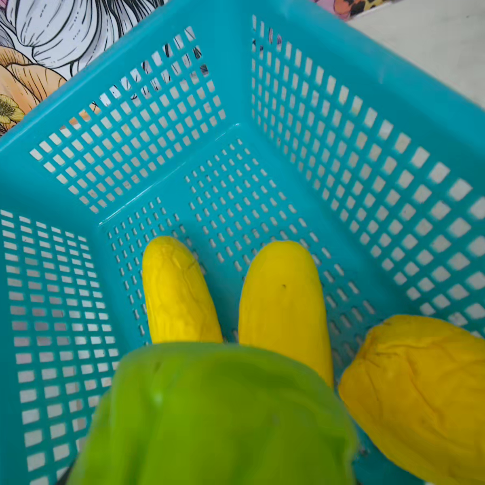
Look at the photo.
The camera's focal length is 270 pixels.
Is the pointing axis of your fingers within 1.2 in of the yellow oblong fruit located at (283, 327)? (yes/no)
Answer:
no
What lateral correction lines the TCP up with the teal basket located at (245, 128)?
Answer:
right 1.6 in
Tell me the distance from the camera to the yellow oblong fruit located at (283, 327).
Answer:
~6.1 in
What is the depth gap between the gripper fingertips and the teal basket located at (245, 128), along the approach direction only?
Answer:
~9.1 in
